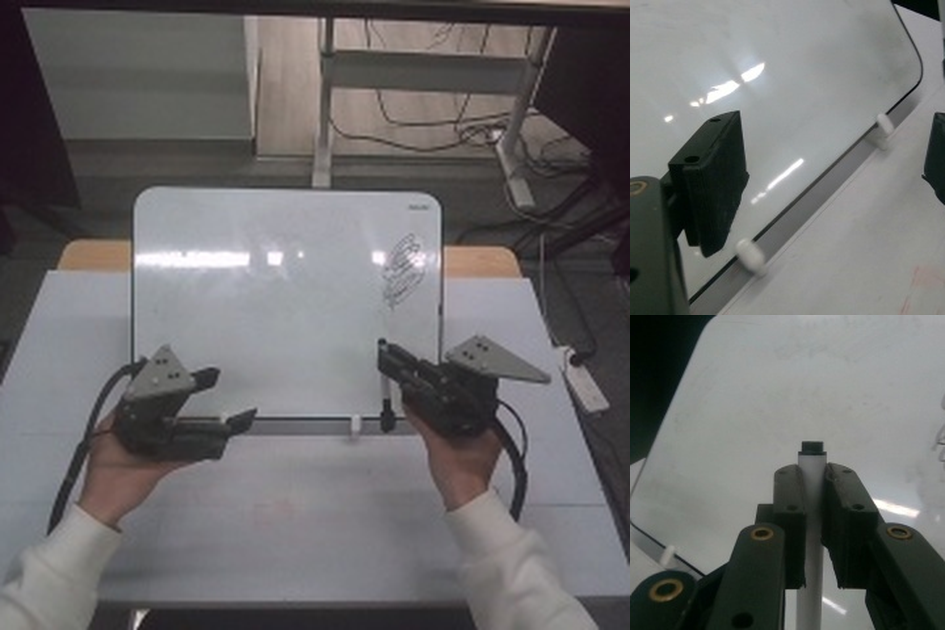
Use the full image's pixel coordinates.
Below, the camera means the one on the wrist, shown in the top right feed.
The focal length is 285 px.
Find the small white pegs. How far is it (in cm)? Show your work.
Pixel: (750, 255)
Edges: (743, 264), (760, 250)
Span in the image = √((760 − 743)² + (264 − 250)²) = 22 px
Physical span ≈ 1.4 cm
Depth = focal length × physical span ÷ span in the image = 285 × 1.4 ÷ 22 = 18.1 cm
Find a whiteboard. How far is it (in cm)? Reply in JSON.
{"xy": [704, 72], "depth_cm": 19.1}
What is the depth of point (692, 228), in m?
0.080
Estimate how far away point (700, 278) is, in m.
0.172
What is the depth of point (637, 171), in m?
0.162
